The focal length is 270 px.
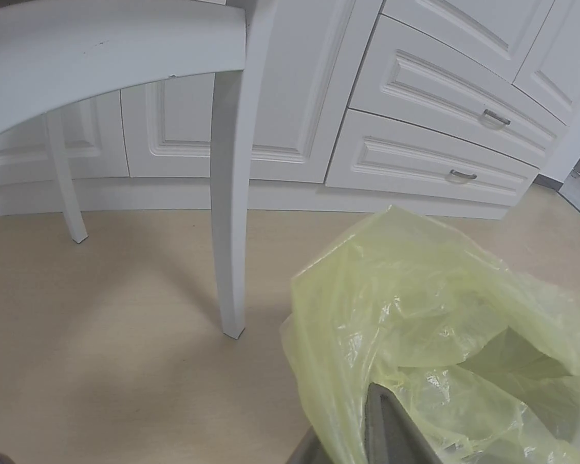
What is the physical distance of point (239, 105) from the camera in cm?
18.3

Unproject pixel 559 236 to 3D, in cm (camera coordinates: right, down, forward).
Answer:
(131.9, 0.0, 88.9)

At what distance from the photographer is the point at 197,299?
42.7 centimetres

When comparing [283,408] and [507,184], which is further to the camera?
[507,184]

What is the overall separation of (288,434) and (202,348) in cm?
16.6

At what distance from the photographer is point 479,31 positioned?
0.38 meters

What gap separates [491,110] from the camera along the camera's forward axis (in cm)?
50.4

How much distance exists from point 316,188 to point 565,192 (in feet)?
9.24

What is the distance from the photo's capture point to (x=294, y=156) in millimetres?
545

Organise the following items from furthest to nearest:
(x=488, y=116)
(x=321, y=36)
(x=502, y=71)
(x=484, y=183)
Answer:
(x=484, y=183), (x=488, y=116), (x=502, y=71), (x=321, y=36)

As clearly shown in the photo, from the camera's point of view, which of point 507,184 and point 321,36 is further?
point 507,184

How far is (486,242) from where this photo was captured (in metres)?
0.69

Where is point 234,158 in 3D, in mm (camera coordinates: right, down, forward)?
(-44, -57, 210)

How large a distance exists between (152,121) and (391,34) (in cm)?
44.1

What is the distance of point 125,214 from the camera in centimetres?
55.3

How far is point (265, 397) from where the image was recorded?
1.051ft

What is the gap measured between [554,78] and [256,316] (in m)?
0.94

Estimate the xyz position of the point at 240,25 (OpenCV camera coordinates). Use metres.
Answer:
(-0.037, -0.125, 0.144)

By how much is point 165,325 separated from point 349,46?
1.751 ft

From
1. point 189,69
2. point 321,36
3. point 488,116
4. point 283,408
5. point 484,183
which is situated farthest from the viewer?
point 484,183

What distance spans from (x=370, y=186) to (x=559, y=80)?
2.133 ft

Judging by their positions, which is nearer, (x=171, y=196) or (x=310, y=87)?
(x=310, y=87)

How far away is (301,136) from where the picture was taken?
0.52m
